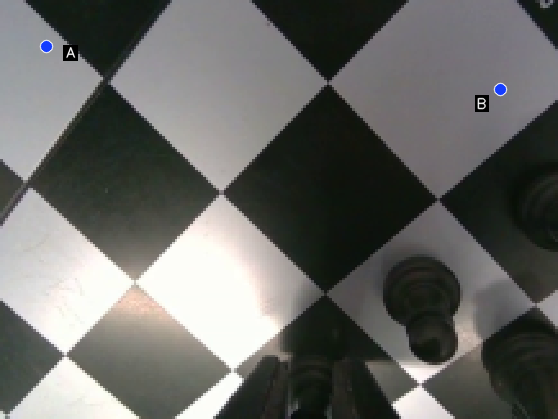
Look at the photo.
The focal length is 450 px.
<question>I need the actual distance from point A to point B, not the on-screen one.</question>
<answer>9.0 centimetres</answer>
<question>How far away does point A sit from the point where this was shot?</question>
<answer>9.4 centimetres</answer>
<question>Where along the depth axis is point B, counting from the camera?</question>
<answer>8.0 centimetres</answer>
